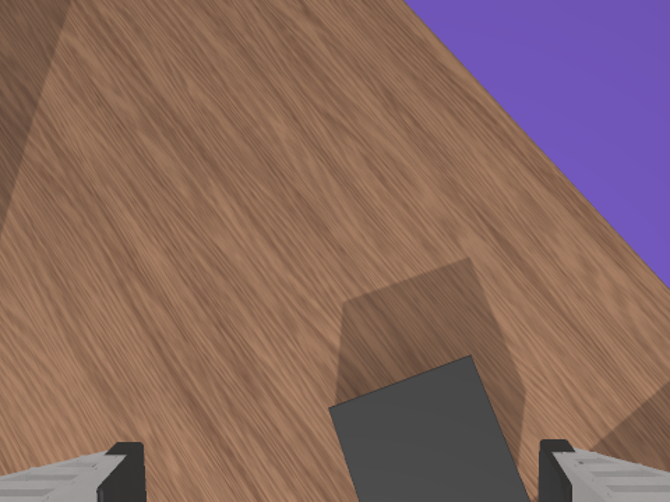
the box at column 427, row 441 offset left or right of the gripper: Right 1.3 inches.
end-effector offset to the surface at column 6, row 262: Left 8.9 inches, up 0.8 inches, forward 9.2 inches.
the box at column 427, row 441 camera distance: 11.9 inches.
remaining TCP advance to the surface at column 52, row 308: 8.7 inches.
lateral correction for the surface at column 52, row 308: Left.
